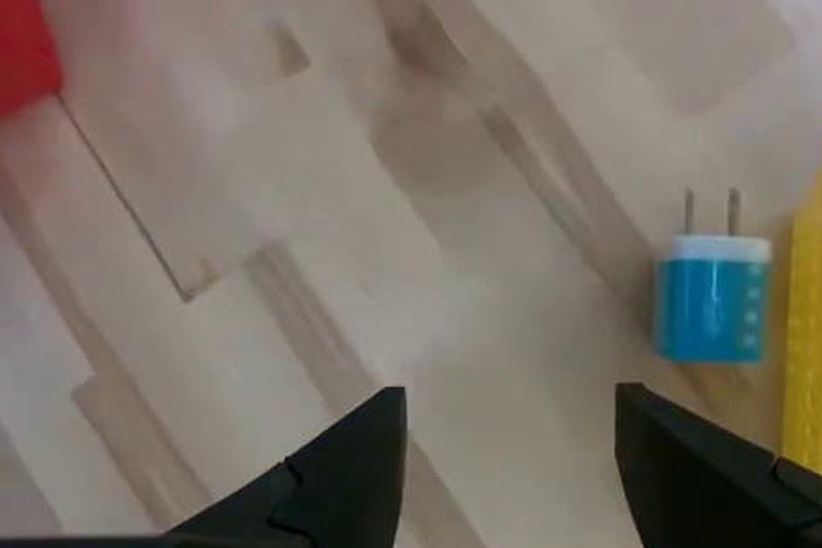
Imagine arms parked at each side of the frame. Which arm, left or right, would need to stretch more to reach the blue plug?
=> left
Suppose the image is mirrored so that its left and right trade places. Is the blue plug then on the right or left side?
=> left
